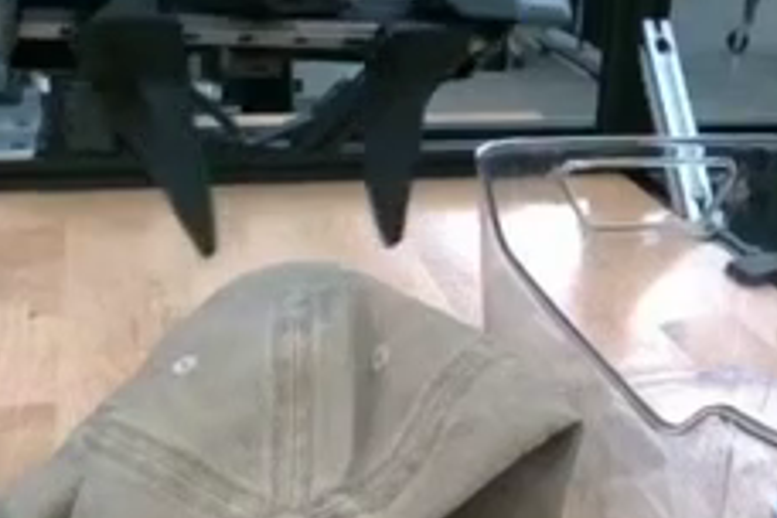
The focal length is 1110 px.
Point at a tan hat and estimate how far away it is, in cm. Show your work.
Position in the image: (287, 444)
Endpoints: (70, 435), (574, 402)
Size in pixels = sqrt((574 - 70)^2 + (435 - 402)^2) = 505 px
Physical size: about 16.9 cm
Distance = focal length * physical size / size in pixels = 1110 * 16.9 / 505 = 37.1 cm
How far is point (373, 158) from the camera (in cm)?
41.1
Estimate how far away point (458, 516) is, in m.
0.38
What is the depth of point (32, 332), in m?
0.51
